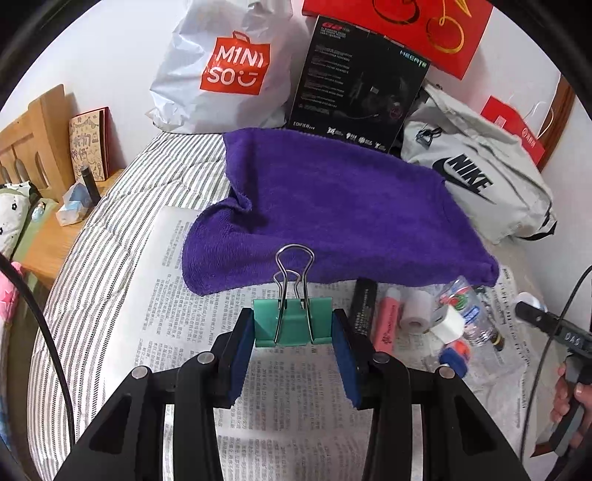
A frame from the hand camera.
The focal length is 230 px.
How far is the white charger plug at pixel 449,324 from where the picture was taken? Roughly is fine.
169 mm

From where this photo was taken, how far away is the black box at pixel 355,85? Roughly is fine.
299 mm

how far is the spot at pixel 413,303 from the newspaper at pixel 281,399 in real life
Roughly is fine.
136 mm

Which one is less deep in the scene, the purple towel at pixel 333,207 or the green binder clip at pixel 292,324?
the green binder clip

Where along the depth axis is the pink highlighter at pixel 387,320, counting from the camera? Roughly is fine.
176 mm

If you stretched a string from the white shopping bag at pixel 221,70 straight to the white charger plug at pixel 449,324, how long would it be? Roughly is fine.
401 mm

